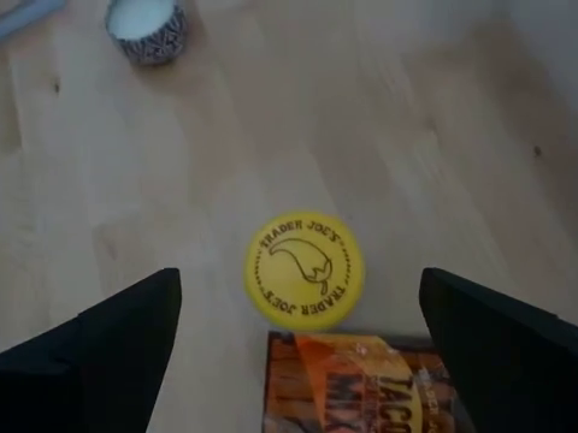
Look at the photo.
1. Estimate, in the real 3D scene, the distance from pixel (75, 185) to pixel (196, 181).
around 9.8cm
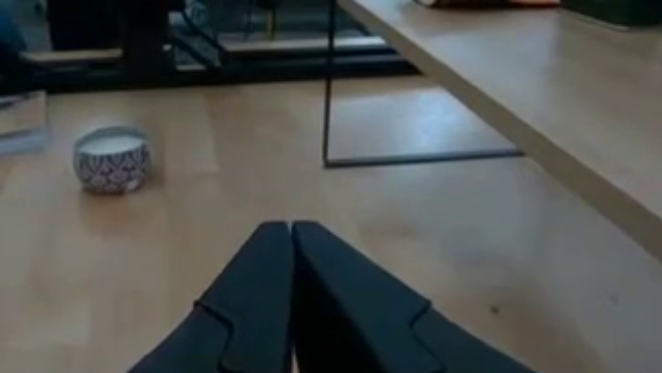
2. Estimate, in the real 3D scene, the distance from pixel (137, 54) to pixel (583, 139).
around 57.4cm
